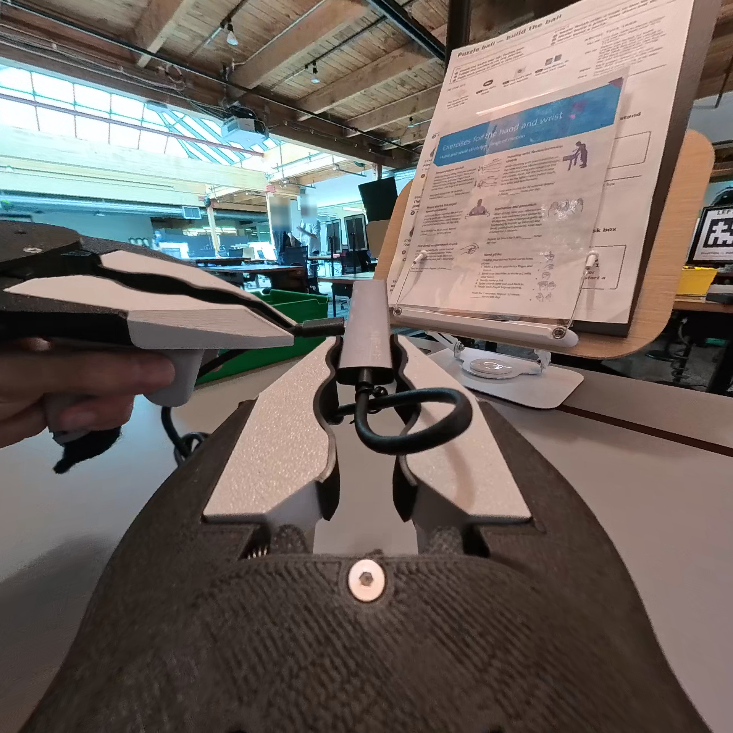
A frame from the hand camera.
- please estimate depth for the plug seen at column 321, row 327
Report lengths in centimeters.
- ~15.0 cm
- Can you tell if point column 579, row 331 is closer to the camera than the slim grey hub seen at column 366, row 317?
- No
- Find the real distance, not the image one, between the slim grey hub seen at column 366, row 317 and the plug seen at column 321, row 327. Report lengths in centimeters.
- ~2.3 cm
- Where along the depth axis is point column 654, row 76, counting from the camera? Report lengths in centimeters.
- ~31.6 cm
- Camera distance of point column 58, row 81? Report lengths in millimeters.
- ~4112 mm
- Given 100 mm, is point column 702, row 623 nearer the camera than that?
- No
